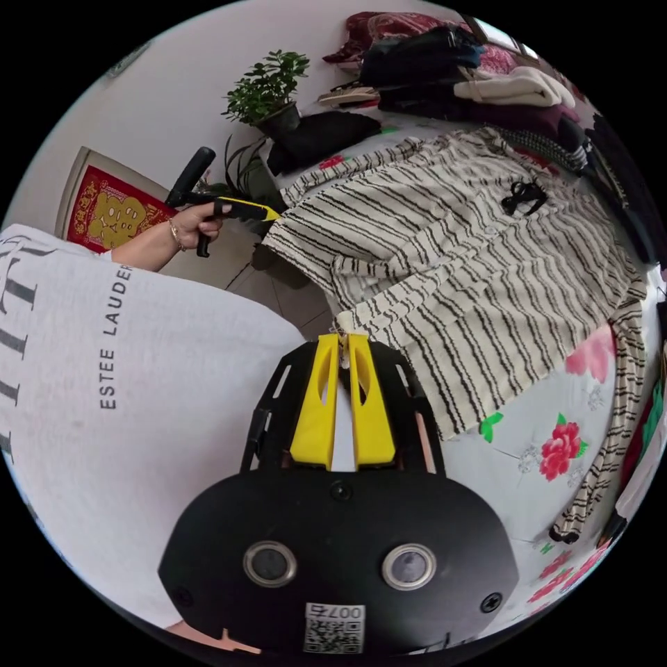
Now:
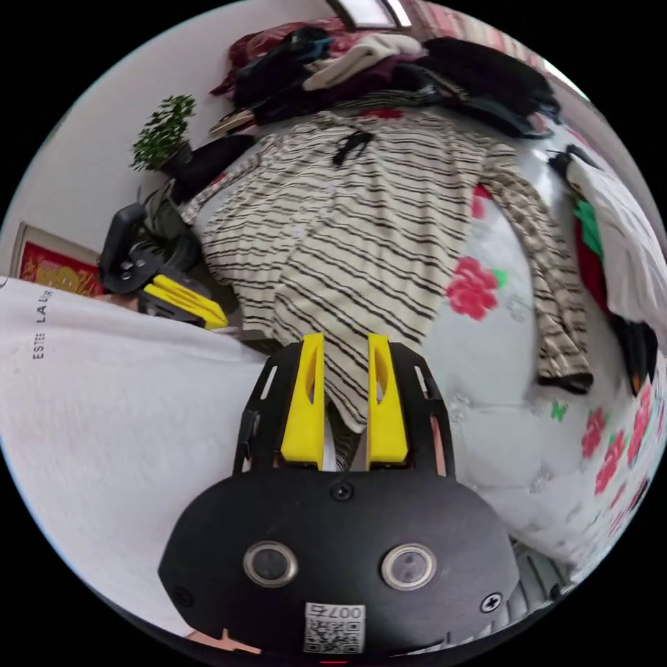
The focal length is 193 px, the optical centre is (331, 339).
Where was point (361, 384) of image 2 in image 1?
hidden
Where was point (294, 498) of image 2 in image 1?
on the gripper
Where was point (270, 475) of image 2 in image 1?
on the gripper
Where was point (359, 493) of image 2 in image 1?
on the gripper
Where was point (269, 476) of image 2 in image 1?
on the gripper
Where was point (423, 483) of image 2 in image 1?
on the gripper
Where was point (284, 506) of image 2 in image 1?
on the gripper
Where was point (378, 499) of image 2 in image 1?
on the gripper
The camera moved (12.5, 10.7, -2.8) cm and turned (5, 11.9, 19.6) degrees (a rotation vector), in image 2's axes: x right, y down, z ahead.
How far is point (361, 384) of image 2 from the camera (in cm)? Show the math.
In image 1: hidden, so can't triangulate
Estimated depth ~ 19.2 cm
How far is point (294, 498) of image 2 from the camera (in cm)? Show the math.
In image 1: it moves with the camera, so can't triangulate
Estimated depth ~ 4.2 cm
